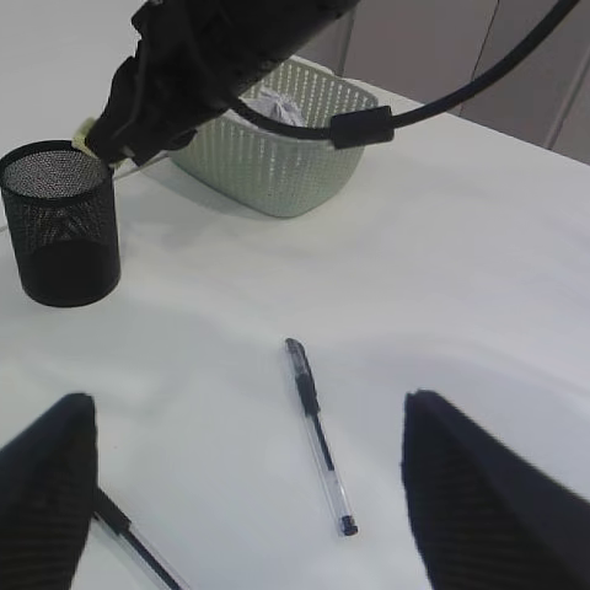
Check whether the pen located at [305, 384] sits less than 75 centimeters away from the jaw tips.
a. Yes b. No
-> a.
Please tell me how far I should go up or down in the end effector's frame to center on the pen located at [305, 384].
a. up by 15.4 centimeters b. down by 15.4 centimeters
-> b.
